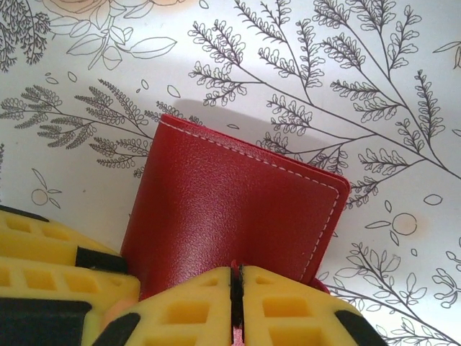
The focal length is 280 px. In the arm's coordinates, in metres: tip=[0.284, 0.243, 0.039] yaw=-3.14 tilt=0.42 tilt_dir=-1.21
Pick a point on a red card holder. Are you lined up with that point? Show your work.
Red card holder: at (221, 200)
Going straight down, the gripper lands at: (239, 270)
Offset right in the picture ~ -0.007 m
Offset up in the picture ~ 0.025 m
Picture right, in the arm's axes = (cos(yaw), sin(yaw)) = (cos(-3.14), sin(-3.14)) = (-1.000, -0.002)
Picture up, in the arm's axes = (-sin(yaw), cos(yaw)) = (0.002, -1.000)
Move = offset right * picture right + offset up * picture up = -0.007 * (-1.000, -0.002) + 0.025 * (0.002, -1.000) = (0.007, -0.025) m
Target = tip + move = (0.284, 0.243) + (0.007, -0.025) = (0.291, 0.218) m
Distance to move = sqrt(0.007**2 + (-0.025)**2) = 0.026 m
Lined up (within 0.02 m)? 0.026 >= 0.02, so no
